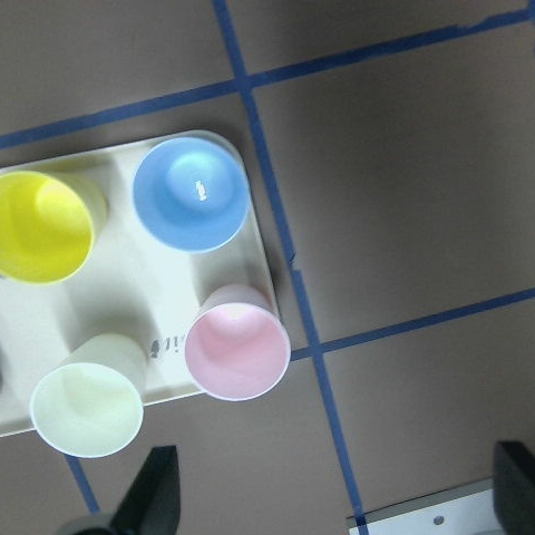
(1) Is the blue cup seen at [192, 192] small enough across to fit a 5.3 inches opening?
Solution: Yep.
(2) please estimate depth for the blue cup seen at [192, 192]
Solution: About 38.2 centimeters.
